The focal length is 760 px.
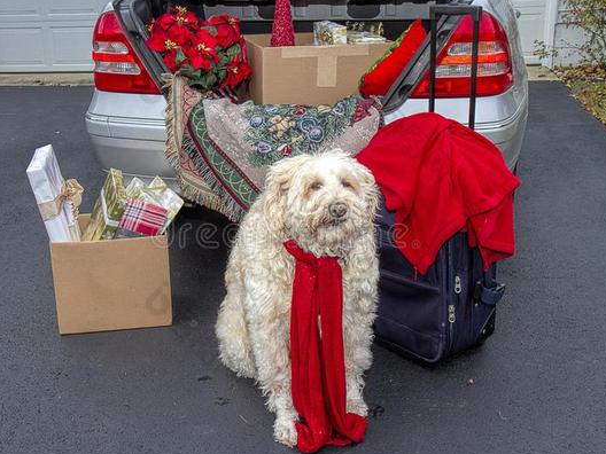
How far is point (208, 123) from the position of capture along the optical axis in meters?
3.63

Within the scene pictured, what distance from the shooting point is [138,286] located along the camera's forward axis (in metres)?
3.58

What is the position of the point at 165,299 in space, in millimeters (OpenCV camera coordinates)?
(-662, 352, 3682)

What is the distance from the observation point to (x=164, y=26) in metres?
3.91

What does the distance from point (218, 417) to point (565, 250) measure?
8.27 feet

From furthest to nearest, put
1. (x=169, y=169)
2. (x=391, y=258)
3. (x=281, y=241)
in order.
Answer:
(x=169, y=169), (x=391, y=258), (x=281, y=241)

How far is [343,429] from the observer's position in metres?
2.83

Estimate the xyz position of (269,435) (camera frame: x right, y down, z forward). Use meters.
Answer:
(-0.13, 0.80, 2.92)

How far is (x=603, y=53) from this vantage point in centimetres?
937

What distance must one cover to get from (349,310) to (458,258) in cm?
52

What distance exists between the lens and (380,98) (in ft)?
12.3

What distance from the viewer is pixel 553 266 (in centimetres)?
437

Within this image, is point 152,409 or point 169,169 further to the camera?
point 169,169

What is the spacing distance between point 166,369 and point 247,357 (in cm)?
45

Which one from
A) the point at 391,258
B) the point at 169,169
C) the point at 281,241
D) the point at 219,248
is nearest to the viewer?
the point at 281,241

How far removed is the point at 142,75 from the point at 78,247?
955 millimetres

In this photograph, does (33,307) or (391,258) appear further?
(33,307)

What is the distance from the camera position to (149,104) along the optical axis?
12.5ft

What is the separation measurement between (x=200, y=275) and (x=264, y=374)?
1478 millimetres

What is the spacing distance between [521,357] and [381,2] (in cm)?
267

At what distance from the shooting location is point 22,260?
4.58m

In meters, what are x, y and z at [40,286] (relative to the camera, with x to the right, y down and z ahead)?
(-1.46, 0.33, 4.25)

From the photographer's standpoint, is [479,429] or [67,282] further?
[67,282]
